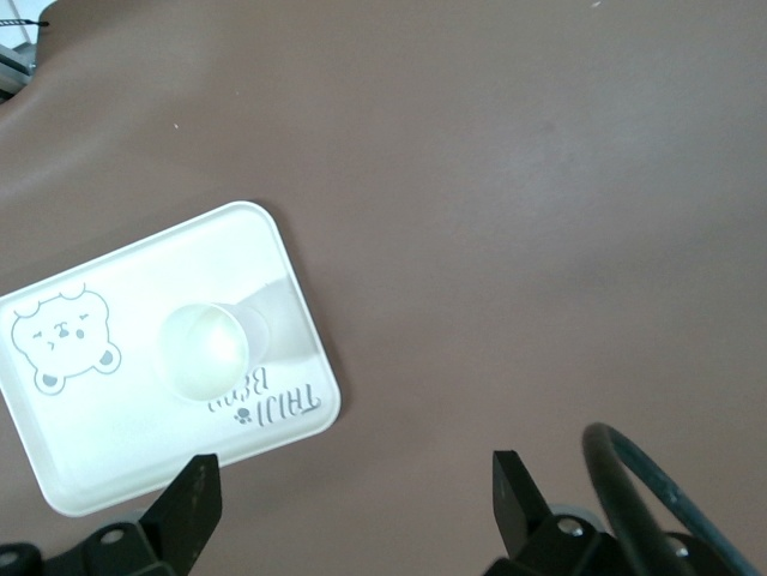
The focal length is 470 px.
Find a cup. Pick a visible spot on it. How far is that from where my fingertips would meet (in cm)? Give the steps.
Where the fingertips would meet: pixel (355, 459), depth ≈ 16.4 cm
Cup: pixel (209, 342), depth ≈ 42.0 cm
Forward = object depth - fingertip depth = 42.0 - 16.4 = 25.6 cm
Right of the fingertips ≈ -15.0 cm
Down from the fingertips ≈ -1.2 cm
Total distance = √(forward² + right² + down²) = √(25.6² + (-15.0)² + (-1.2)²) = 29.7 cm
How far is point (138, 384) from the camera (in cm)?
44.1
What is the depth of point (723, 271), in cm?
39.3
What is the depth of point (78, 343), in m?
0.44
